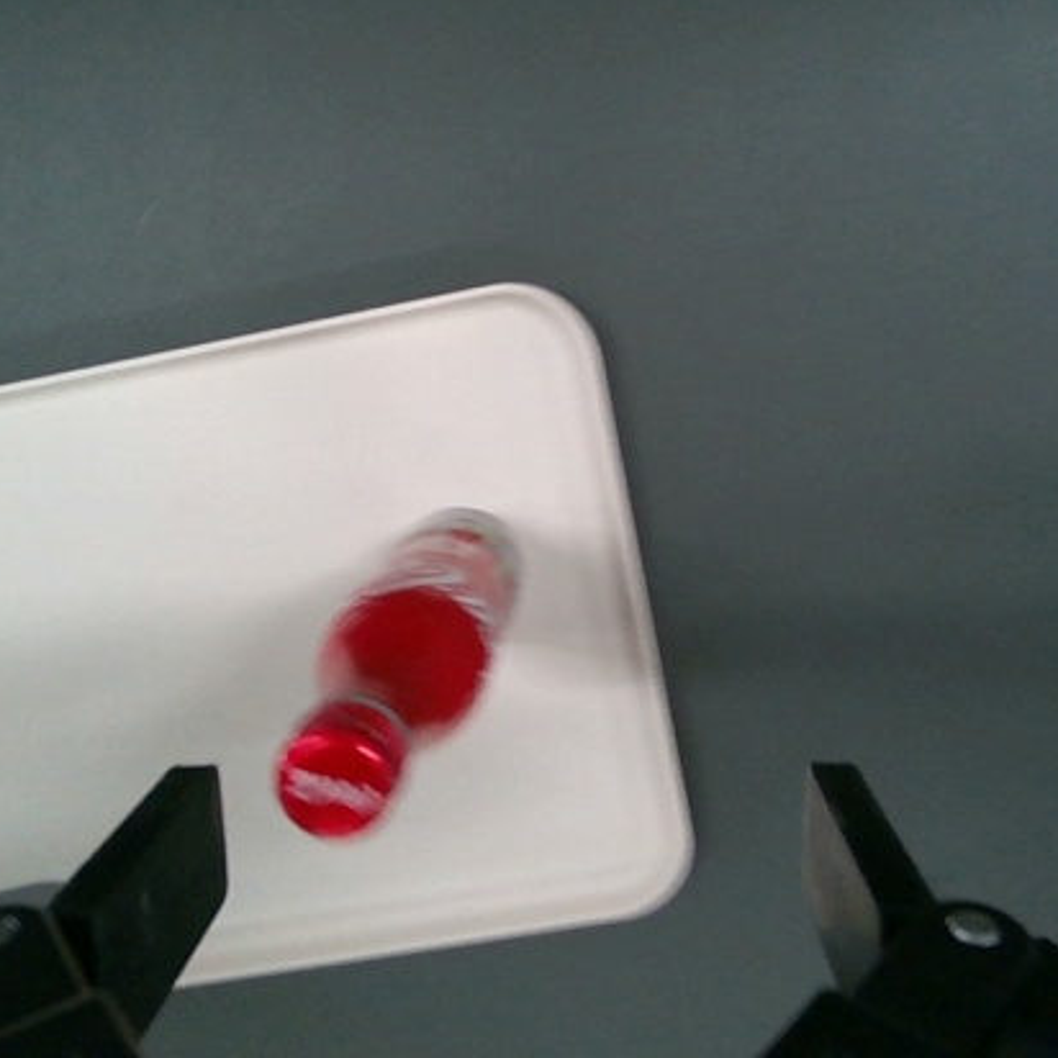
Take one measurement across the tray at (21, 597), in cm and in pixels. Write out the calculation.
Real span ≈ 26.9 cm
Edges: (139, 360), (257, 972)
Span in the image = √((257 - 139)² + (972 - 360)²) = 623 px
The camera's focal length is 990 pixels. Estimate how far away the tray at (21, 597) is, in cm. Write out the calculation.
Distance from the camera = focal length × real span / span in the image = 990 × 26.9 / 623 = 42.7 cm
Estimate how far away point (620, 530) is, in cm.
39.9
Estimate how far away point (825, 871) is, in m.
0.123
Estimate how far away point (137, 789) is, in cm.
41.9
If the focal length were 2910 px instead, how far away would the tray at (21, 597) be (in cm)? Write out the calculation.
Distance from the camera = focal length × real span / span in the image = 2910 × 26.9 / 623 = 125.6 cm
